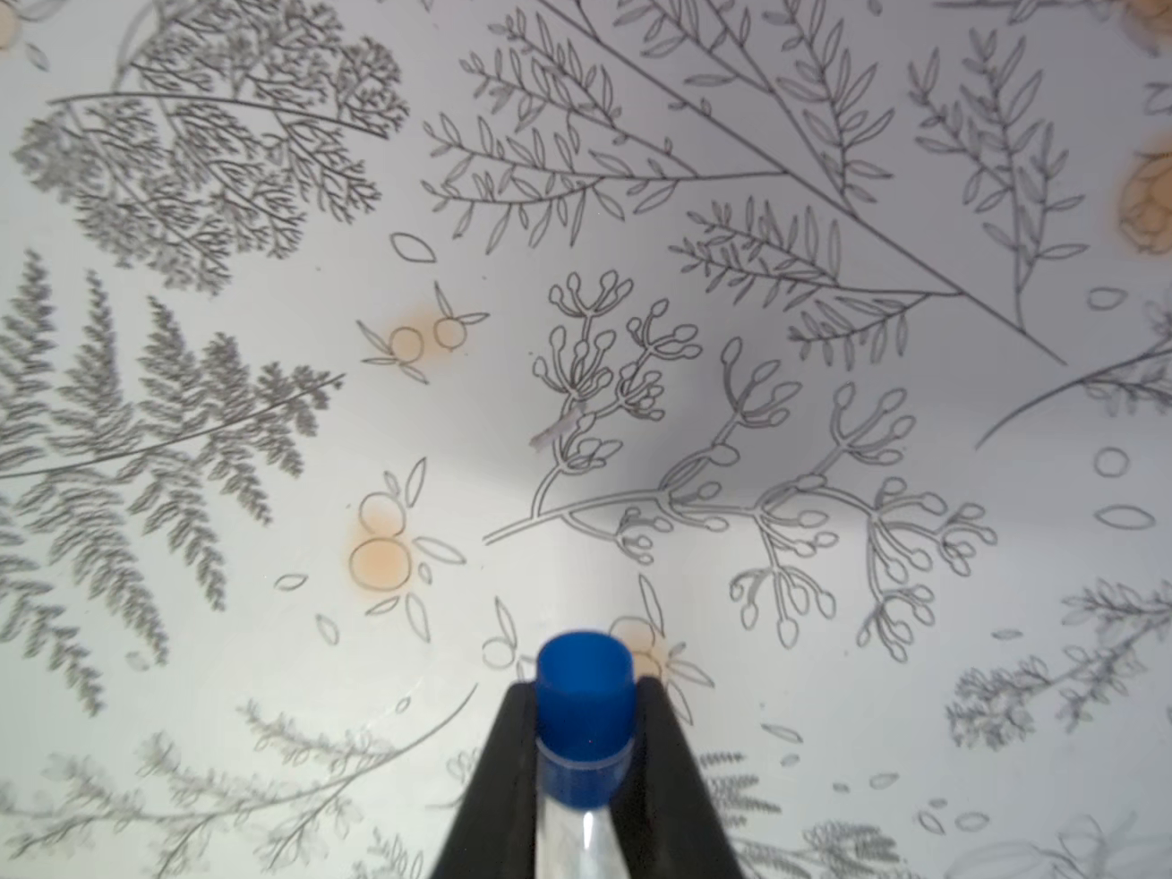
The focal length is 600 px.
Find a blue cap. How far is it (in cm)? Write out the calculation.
Location: (582, 660)
Edge pixels: (537, 720), (633, 720)
Apparent span = 633 − 537 = 96 px
True span ≈ 1.3 cm
Distance from the camera = focal length × true span / apparent span = 600 × 1.3 / 96 = 8.1 cm
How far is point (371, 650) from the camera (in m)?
0.127
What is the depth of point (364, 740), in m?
0.129
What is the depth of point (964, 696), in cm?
12.5
